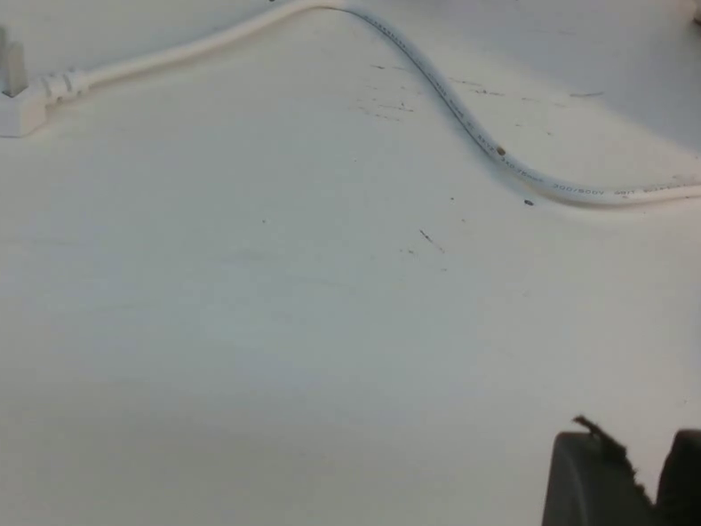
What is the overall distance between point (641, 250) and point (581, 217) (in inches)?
1.13

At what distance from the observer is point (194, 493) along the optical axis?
21.7 cm

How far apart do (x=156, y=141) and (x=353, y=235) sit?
8.9 cm

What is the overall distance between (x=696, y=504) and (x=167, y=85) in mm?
301

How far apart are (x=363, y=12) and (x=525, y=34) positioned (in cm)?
10.5

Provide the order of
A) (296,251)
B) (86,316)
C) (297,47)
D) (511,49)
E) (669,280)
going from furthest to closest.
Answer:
(511,49), (297,47), (669,280), (296,251), (86,316)

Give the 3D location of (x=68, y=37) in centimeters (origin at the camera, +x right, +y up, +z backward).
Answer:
(-12.7, 10.2, -36.2)

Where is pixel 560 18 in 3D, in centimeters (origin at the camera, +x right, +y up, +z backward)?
(13.2, 15.4, -51.6)

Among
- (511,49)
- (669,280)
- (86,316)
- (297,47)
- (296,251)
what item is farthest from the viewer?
(511,49)

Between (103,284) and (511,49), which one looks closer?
(103,284)

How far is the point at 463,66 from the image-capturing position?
43.7 cm

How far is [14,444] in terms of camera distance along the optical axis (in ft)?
0.703

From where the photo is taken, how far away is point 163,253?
0.279m

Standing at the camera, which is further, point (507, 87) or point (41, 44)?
point (507, 87)

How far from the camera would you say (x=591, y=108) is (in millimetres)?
438

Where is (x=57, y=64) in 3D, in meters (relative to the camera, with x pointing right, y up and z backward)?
(-0.126, 0.085, -0.345)

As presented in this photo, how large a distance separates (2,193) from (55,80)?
59 mm

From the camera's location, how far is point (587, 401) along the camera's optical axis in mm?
280

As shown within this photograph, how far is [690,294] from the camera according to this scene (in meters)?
0.340

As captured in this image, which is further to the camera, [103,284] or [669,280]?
[669,280]

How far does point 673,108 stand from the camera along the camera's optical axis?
46.3cm

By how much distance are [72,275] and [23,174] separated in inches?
2.13

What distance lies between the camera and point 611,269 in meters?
0.338
